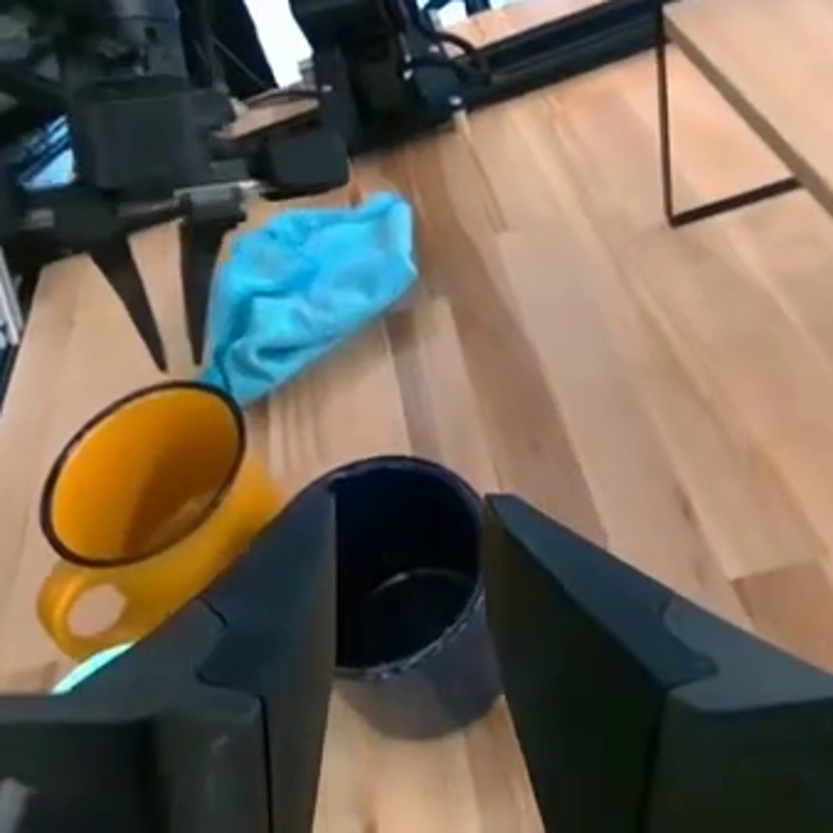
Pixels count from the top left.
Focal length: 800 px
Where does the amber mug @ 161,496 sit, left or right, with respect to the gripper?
Easy: left.
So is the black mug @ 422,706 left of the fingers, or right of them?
That's right.
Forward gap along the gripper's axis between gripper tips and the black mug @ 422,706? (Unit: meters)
Approx. 0.165 m.
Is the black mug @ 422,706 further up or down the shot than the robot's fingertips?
In the shot, the black mug @ 422,706 appears further down.
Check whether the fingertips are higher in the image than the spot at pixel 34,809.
Yes.
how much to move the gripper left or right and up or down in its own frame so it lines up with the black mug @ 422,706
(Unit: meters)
Move the gripper 0.022 m right and 0.180 m down.
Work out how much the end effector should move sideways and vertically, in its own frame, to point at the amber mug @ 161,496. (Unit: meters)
Go 0.111 m left and 0.155 m down.
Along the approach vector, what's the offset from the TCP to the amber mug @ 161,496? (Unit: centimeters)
Around 29.8 cm forward.
